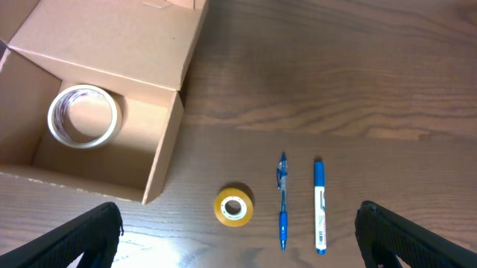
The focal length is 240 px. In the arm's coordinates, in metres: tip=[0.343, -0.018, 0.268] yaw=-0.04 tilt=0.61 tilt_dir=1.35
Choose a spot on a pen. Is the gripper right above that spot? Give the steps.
Pen: pixel (282, 173)
Going straight down, the gripper lands at: (213, 185)
Offset right in the picture ≈ 0.106 m
Offset up in the picture ≈ 0.019 m
Picture right, in the arm's axes = (cos(yaw), sin(yaw)) = (cos(-0.04), sin(-0.04)) = (0.999, -0.040)
Picture up, in the arm's axes = (-sin(yaw), cos(yaw)) = (0.040, 0.999)
Move = offset right × picture right + offset up × picture up = 0.106 × (0.999, -0.040) + 0.019 × (0.040, 0.999) = (0.107, 0.015) m
Goal = tip + move = (0.343, -0.018) + (0.107, 0.015) = (0.450, -0.003) m
Distance to move = √(0.107² + 0.015²) = 0.108 m
Lined up (within 0.02 m)? 0.108 ≥ 0.02, so no
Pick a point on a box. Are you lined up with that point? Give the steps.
Box: pixel (115, 45)
Going straight down, the gripper lands at: (213, 185)
Offset right in the picture ≈ -0.126 m
Offset up in the picture ≈ 0.169 m
Picture right, in the arm's axes = (cos(yaw), sin(yaw)) = (cos(-0.04), sin(-0.04)) = (0.999, -0.040)
Picture up, in the arm's axes = (-sin(yaw), cos(yaw)) = (0.040, 0.999)
Move = offset right × picture right + offset up × picture up = -0.126 × (0.999, -0.040) + 0.169 × (0.040, 0.999) = (-0.119, 0.174) m
Goal = tip + move = (0.343, -0.018) + (-0.119, 0.174) = (0.224, 0.156) m
Distance to move = √((-0.119)² + 0.174²) = 0.211 m
Lined up (within 0.02 m)? 0.211 ≥ 0.02, so no
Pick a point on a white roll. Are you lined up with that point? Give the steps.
White roll: pixel (78, 91)
Going straight down, the gripper lands at: (213, 185)
Offset right in the picture ≈ -0.199 m
Offset up in the picture ≈ 0.132 m
Picture right, in the arm's axes = (cos(yaw), sin(yaw)) = (cos(-0.04), sin(-0.04)) = (0.999, -0.040)
Picture up, in the arm's axes = (-sin(yaw), cos(yaw)) = (0.040, 0.999)
Move = offset right × picture right + offset up × picture up = -0.199 × (0.999, -0.040) + 0.132 × (0.040, 0.999) = (-0.194, 0.140) m
Goal = tip + move = (0.343, -0.018) + (-0.194, 0.140) = (0.149, 0.122) m
Distance to move = √((-0.194)² + 0.140²) = 0.239 m
Lined up (within 0.02 m)? 0.239 ≥ 0.02, so no
